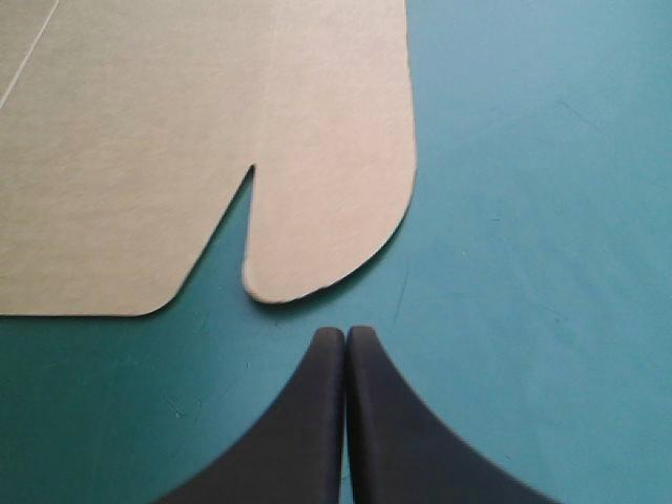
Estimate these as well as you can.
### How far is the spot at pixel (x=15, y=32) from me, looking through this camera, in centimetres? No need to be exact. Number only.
37

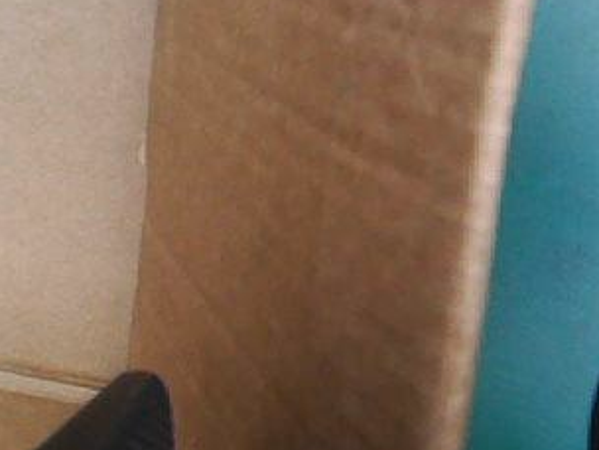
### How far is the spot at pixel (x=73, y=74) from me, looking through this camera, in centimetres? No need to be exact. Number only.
20

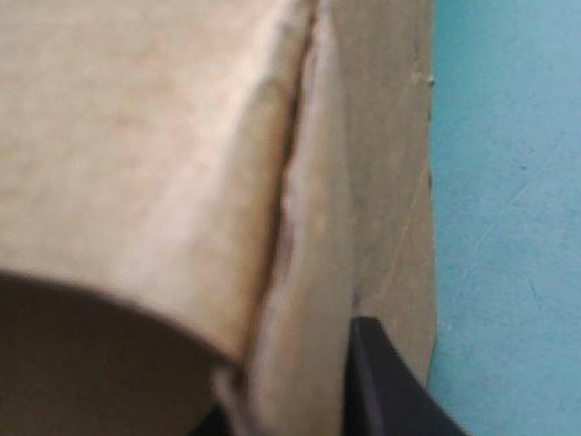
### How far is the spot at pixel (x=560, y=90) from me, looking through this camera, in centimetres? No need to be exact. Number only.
28

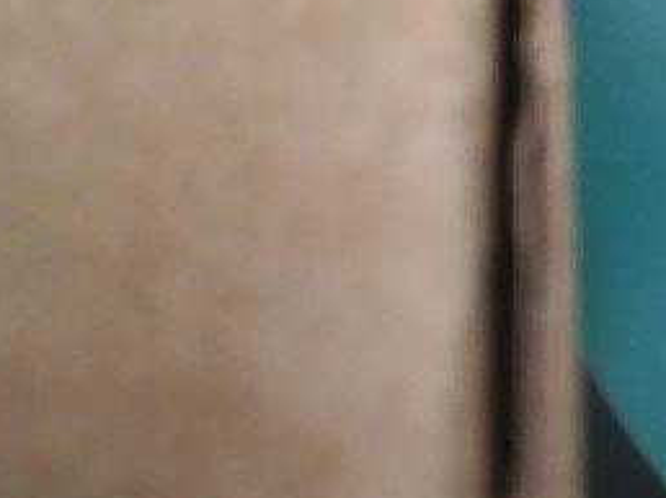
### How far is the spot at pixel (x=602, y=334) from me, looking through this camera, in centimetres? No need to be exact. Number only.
26

